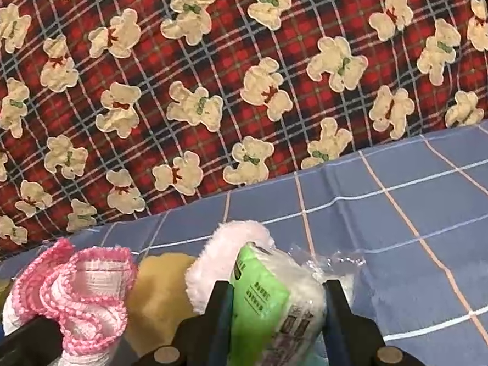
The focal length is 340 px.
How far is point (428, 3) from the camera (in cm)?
34.5
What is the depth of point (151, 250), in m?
0.36
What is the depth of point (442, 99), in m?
0.40
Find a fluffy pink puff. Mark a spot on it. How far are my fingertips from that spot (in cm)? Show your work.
Where the fingertips would meet: at (277, 296), depth ≈ 12.9 cm
Fluffy pink puff: at (214, 265), depth ≈ 19.1 cm
Ahead = object depth - fingertip depth = 19.1 - 12.9 = 6.2 cm
Right of the fingertips ≈ -3.6 cm
Down from the fingertips ≈ -0.1 cm
Total distance = √(ahead² + right² + down²) = √(6.2² + (-3.6)² + (-0.1)²) = 7.2 cm
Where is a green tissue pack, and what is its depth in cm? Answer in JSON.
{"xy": [278, 317], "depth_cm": 9.7}
